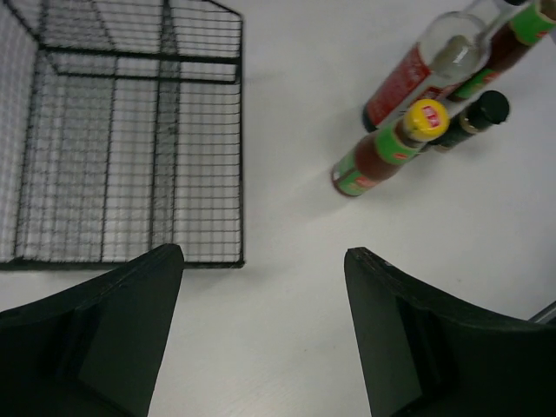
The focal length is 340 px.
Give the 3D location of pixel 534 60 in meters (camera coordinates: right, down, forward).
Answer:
(0.417, -0.246, 0.538)

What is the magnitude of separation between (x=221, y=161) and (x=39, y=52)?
0.851ft

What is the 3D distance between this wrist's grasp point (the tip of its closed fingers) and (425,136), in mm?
198

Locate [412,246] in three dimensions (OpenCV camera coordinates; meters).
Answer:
(0.184, 0.043, 0.451)

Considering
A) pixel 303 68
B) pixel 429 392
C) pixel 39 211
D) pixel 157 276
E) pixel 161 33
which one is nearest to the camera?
pixel 429 392

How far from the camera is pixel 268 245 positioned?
16.67 inches

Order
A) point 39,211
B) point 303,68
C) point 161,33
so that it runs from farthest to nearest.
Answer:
point 303,68 > point 161,33 > point 39,211

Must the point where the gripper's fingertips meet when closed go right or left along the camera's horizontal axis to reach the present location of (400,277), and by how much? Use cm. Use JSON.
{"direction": "right", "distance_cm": 4.3}

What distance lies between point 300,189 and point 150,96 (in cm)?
22.6

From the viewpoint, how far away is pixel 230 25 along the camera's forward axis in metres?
0.471

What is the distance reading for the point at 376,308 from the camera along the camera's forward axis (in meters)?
0.104

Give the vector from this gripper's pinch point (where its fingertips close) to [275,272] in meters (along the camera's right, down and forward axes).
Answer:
(0.007, 0.055, 0.269)

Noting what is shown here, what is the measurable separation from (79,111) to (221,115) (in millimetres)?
174

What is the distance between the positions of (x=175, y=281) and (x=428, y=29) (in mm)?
333

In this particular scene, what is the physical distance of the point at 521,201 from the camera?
0.489m

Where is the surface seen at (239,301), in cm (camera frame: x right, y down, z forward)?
(-4.2, 10.5, 40.6)

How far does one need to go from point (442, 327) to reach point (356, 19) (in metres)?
0.546

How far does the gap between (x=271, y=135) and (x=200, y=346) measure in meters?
0.275

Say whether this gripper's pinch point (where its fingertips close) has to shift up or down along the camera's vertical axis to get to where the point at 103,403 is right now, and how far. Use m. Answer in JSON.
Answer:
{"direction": "down", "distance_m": 0.030}

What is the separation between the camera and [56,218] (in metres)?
0.389

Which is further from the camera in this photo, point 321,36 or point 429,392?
point 321,36

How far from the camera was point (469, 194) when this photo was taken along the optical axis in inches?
18.83

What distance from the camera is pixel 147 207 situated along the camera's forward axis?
407 mm

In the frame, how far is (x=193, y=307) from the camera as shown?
1.304ft

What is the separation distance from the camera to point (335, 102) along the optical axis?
473 mm

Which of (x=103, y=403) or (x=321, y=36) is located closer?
(x=103, y=403)
